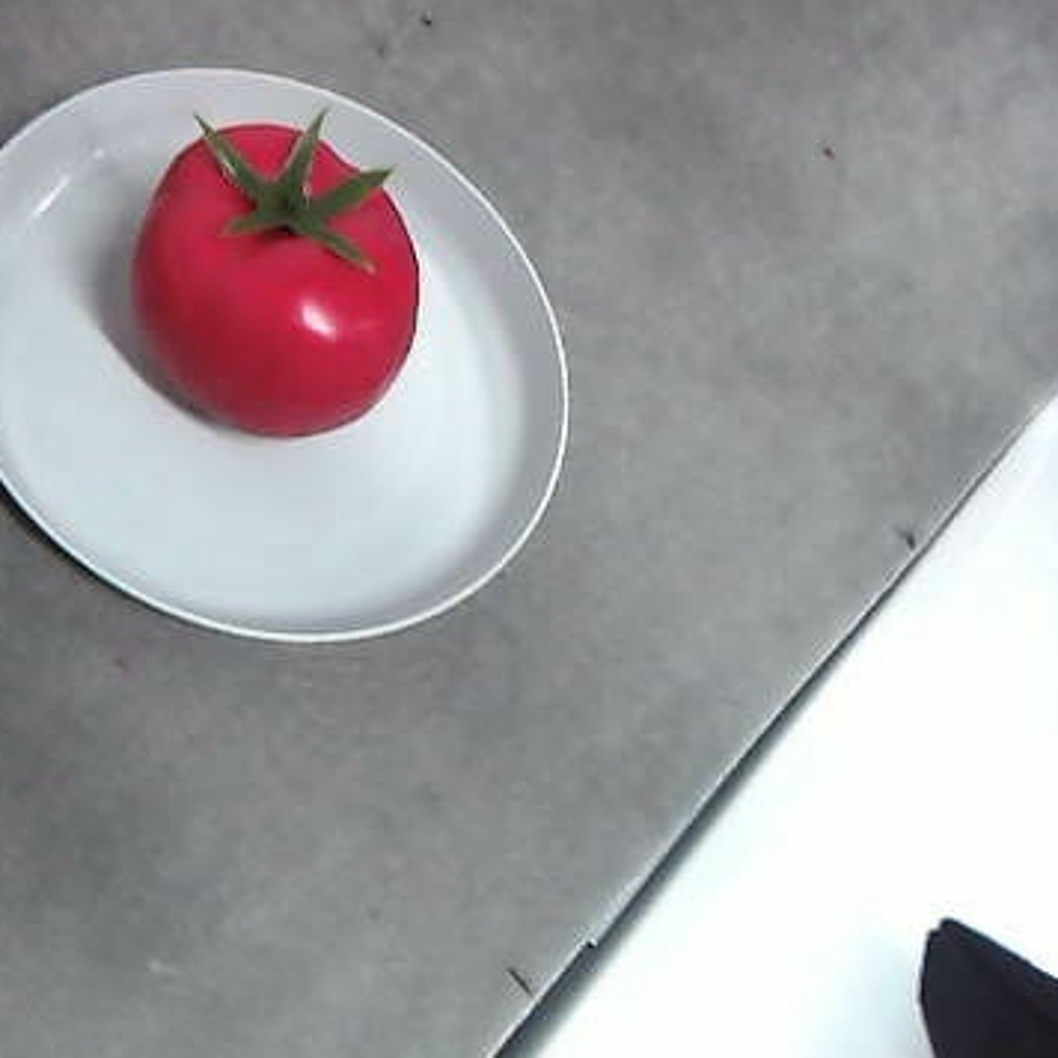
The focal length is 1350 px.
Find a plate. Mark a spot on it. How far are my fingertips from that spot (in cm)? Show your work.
Where the fingertips would meet: pixel (440, 965), depth ~ 12.3 cm
Plate: pixel (352, 533), depth ~ 40.3 cm
Ahead = object depth - fingertip depth = 40.3 - 12.3 = 28.0 cm
Right of the fingertips ~ -2.4 cm
Down from the fingertips ~ -6.2 cm
Straight-line distance = sqrt(ahead**2 + right**2 + down**2) = sqrt(28.0**2 + (-2.4)**2 + (-6.2)**2) = 28.8 cm
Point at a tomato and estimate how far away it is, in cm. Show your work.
Pixel: (277, 268)
Opposite edges: (267, 125), (283, 434)
Span in pixels = sqrt((283 - 267)**2 + (434 - 125)**2) = 309 px
Actual span ~ 8.2 cm
Depth = focal length * actual span / span in pixels = 1350 * 8.2 / 309 = 35.8 cm
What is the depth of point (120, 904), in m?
0.349
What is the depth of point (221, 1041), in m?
0.347
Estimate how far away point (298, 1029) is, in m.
0.354
